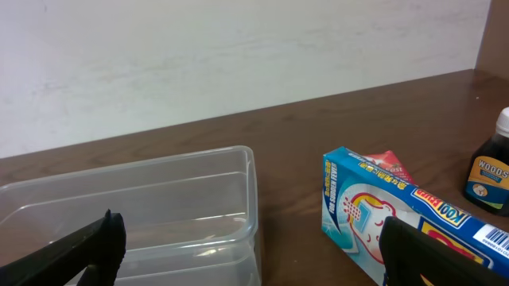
One person says the white cap at pixel <503, 122> is left of the red packet at pixel <386, 160> in the camera view; another says right. Which word did the mistaken person use: left or right?
Left.
Turned upside down, would this picture show the red packet at pixel <386, 160> on the gripper's right?
No.
